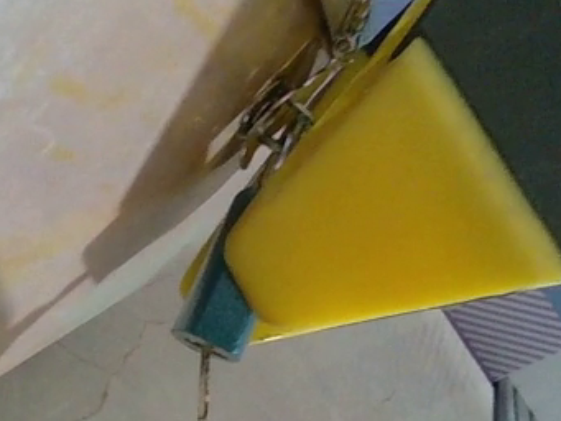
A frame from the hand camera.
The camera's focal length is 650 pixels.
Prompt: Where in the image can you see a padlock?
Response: (217, 319)

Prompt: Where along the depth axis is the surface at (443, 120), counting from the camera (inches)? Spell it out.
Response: Three inches.

